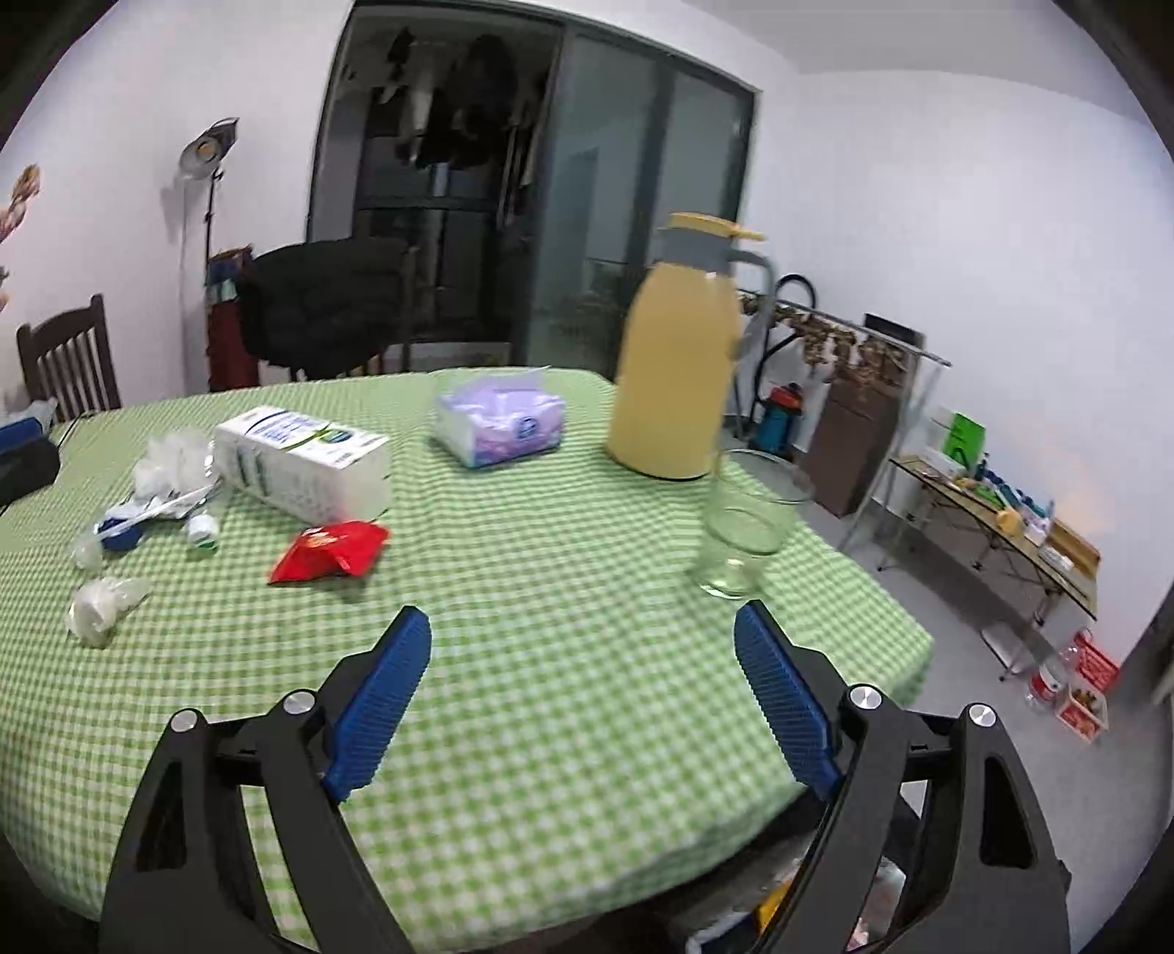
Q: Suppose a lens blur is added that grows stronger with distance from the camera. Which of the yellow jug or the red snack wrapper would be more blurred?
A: The yellow jug
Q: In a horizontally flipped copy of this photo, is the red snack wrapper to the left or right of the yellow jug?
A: Right
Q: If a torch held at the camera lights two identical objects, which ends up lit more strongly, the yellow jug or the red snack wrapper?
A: The red snack wrapper
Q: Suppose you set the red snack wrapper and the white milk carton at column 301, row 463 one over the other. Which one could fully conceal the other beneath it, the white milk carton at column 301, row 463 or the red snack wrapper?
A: The white milk carton
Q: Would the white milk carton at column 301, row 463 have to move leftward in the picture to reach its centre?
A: No
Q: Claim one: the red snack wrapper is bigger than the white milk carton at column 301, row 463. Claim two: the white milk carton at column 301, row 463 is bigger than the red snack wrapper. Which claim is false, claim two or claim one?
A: Claim one
